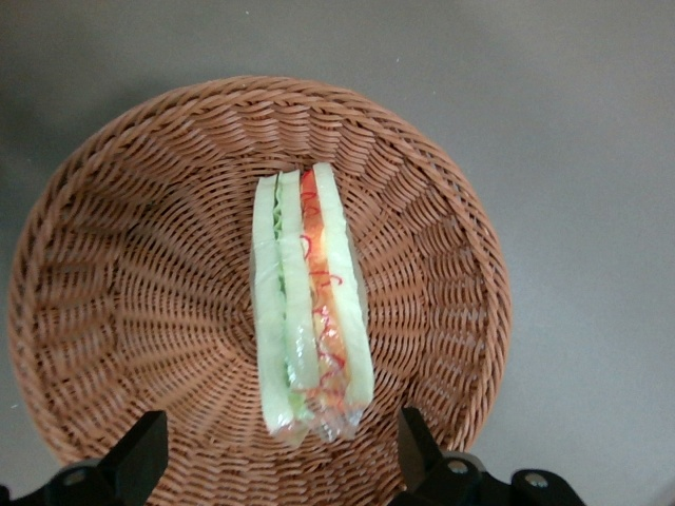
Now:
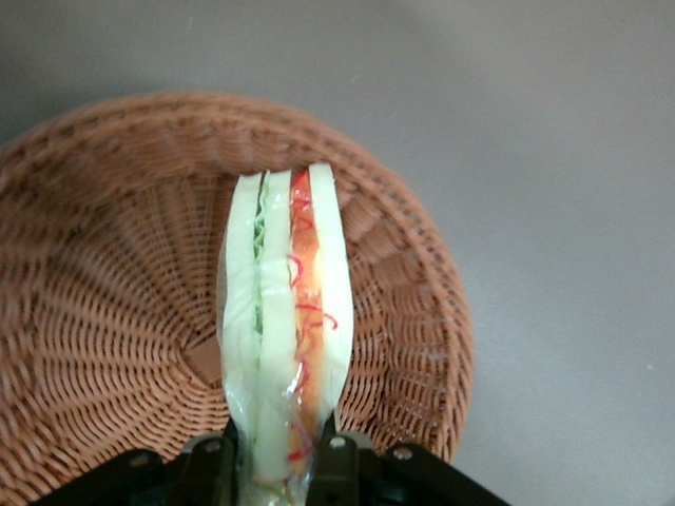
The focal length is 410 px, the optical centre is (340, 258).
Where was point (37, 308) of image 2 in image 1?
[118, 275]
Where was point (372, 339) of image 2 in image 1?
[415, 303]
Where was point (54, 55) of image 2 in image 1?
[128, 47]
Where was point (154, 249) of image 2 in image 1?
[219, 220]
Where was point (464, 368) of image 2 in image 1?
[502, 325]
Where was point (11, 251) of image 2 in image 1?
[99, 222]
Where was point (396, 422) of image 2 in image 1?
[437, 377]
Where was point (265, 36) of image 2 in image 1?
[314, 23]
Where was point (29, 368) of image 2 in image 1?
[112, 327]
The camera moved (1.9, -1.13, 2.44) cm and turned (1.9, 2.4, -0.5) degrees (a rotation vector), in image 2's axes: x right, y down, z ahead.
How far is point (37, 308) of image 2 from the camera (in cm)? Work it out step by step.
Match in image 1: (118, 275)
Lens distortion: small
Corrected for the turn = (118, 275) rotated by (-1.9, -2.4, 0.5) degrees = (95, 287)
Parallax in x = 95 - 37 = 58 px
Pixels from centre = 95 - 340 = -245 px
Depth = (focal length * move right - pixels from centre * move ahead) / parallax = (410 * 1.9 - (-245) * 2.44) / 58 = (779 - (-597.8)) / 58 = 1376.8 / 58 = 23.7 cm
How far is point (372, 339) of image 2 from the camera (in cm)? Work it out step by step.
Match in image 1: (415, 303)
Lens distortion: small
Corrected for the turn = (415, 303) rotated by (-1.9, -2.4, 0.5) degrees = (397, 317)
Parallax in x = 397 - 372 = 25 px
Pixels from centre = 397 - 340 = 57 px
Depth = (focal length * move right - pixels from centre * move ahead) / parallax = (410 * 1.9 - 57 * 2.44) / 25 = (779 - 139.08) / 25 = 639.92 / 25 = 25.6 cm
